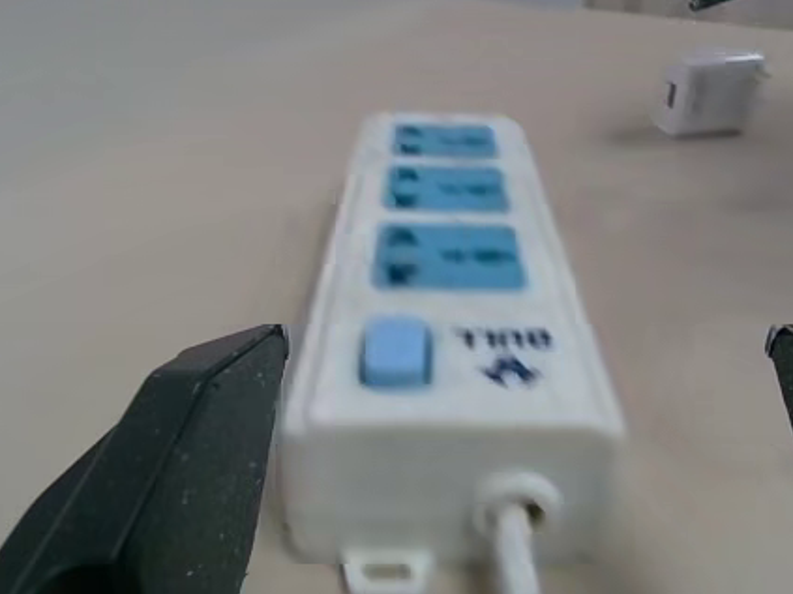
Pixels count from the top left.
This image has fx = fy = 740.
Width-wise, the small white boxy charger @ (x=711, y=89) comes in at 4.3 cm.
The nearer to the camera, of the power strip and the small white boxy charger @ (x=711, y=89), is the power strip.
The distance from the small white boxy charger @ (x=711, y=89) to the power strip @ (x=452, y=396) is 25.6 cm.
